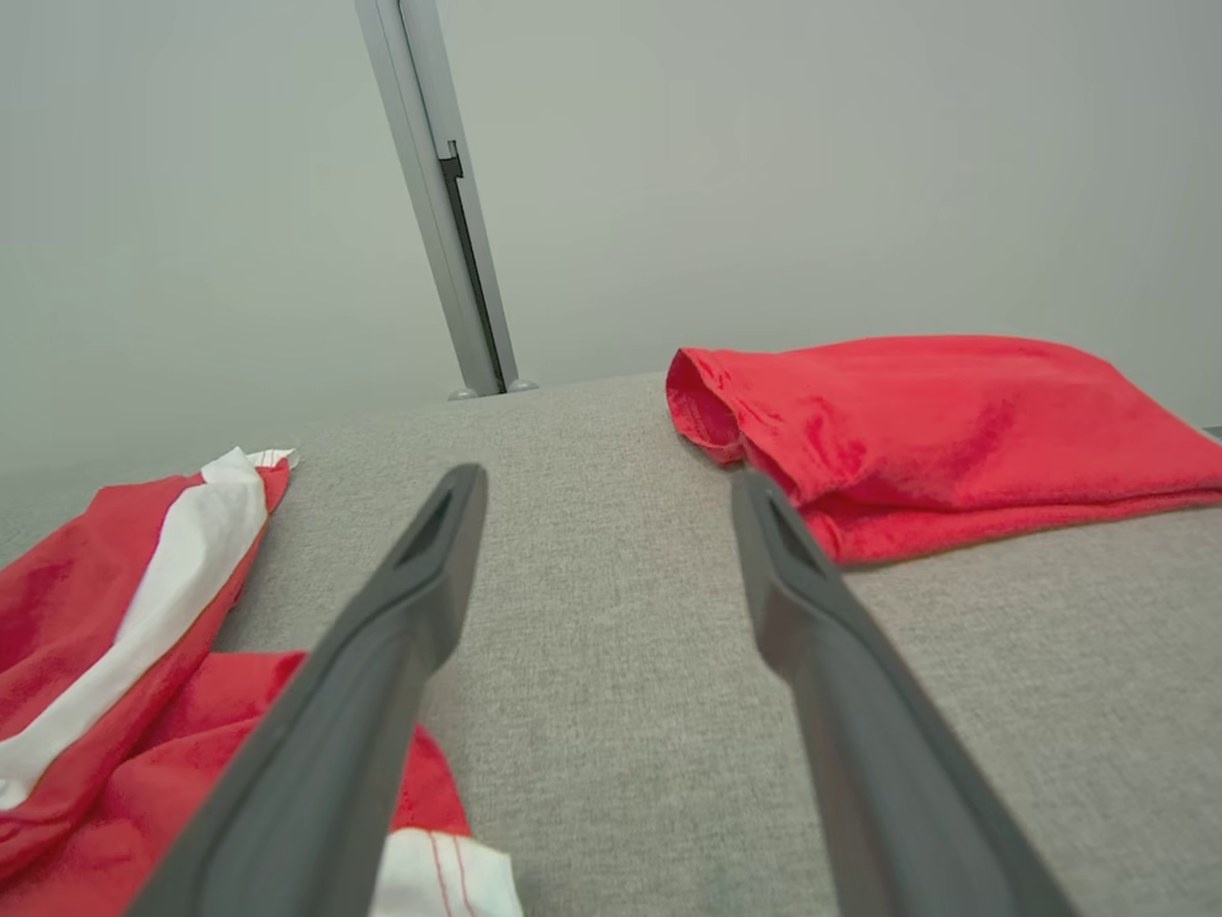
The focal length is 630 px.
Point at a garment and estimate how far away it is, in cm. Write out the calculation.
Pixel: (940, 443)
Opposite edges: (714, 459), (1197, 431)
Size in pixels = √((1197 − 714)² + (459 − 431)²) = 484 px
Real size ≈ 21.0 cm
Depth = focal length × real size / size in pixels = 630 × 21.0 / 484 = 27.3 cm
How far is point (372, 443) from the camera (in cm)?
38.5
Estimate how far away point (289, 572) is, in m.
0.276
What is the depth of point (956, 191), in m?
0.641
